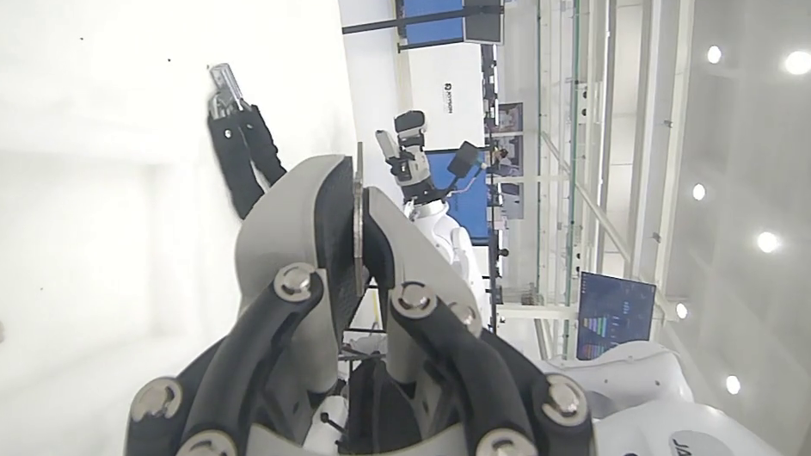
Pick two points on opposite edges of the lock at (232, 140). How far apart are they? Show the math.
True span ≈ 6.1 cm
Endpoints: (213, 147), (269, 128)
Span in the image = √((269 − 213)² + (147 − 128)²) = 59 px
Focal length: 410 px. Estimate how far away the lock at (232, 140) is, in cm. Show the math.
Distance from the camera = focal length × true span / span in the image = 410 × 6.1 / 59 = 42.4 cm
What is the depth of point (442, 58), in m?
4.218
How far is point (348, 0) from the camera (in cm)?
299.4
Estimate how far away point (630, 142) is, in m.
4.564
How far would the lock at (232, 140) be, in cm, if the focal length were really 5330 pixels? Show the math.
Distance from the camera = focal length × true span / span in the image = 5330 × 6.1 / 59 = 551.1 cm
